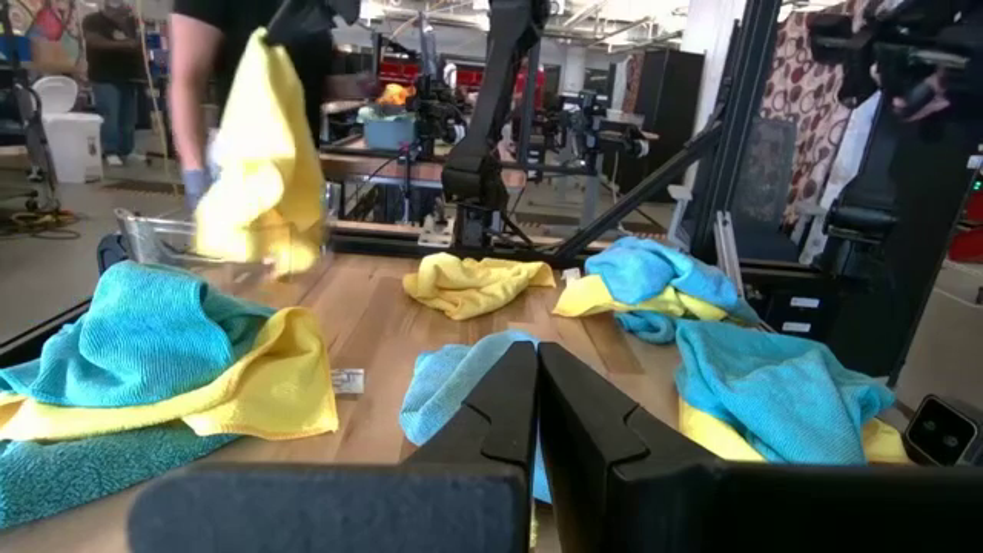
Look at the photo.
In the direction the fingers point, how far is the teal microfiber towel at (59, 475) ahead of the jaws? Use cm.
12.6 centimetres

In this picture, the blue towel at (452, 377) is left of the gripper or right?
left

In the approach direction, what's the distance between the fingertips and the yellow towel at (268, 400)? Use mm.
207 millimetres

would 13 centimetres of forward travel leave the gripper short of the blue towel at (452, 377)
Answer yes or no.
yes

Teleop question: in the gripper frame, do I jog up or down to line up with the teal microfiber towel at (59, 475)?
down

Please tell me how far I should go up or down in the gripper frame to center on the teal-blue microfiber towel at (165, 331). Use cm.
down 8.8 centimetres

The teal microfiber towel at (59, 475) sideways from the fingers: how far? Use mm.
left 256 millimetres

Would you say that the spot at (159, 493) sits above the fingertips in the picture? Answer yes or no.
no

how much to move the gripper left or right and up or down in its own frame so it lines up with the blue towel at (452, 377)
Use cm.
left 3.9 centimetres and down 11.5 centimetres

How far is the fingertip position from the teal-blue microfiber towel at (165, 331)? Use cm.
31.9 centimetres

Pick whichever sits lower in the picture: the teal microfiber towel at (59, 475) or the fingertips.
the teal microfiber towel at (59, 475)

